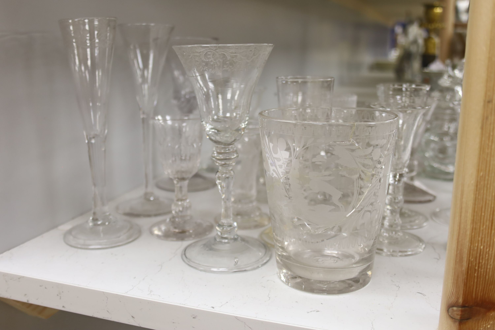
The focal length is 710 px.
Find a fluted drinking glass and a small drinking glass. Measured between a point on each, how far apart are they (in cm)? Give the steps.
Fluted drinking glass: at (224, 129), depth: about 49.8 cm
Small drinking glass: at (94, 118), depth: about 55.6 cm
Gap in the image plane: about 10.5 cm
Depth gap = 55.6 - 49.8 = 5.8 cm
Total distance = sqrt(gap in the image plane^2 + depth gap^2) = sqrt(10.5^2 + 5.8^2) = 12.0 cm
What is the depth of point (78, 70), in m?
0.537
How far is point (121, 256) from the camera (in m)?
0.531
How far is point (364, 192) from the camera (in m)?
0.451
